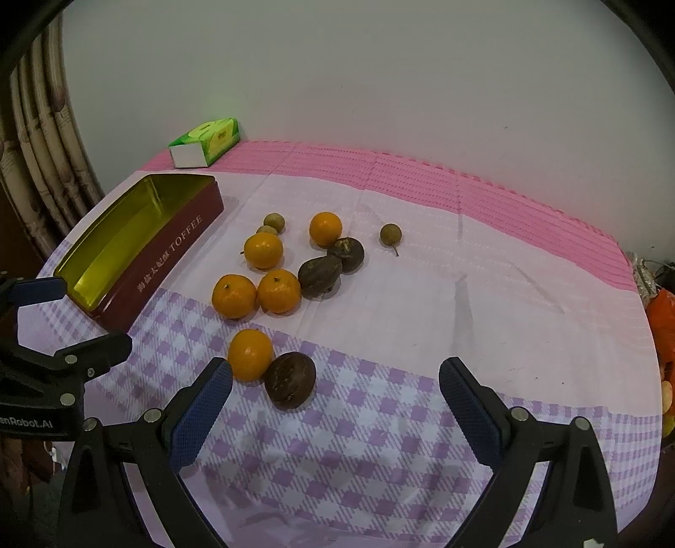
How much distance separates the camera from the green tissue box near (206,141)? No need to be exact.
385 mm.
Of the two, the spot at (315,149) and the spot at (484,307), which is closest to the camera?
The spot at (484,307).
Which would the camera see as farther away: the open tin near (169,261) or the spot at (327,385)?
The open tin near (169,261).
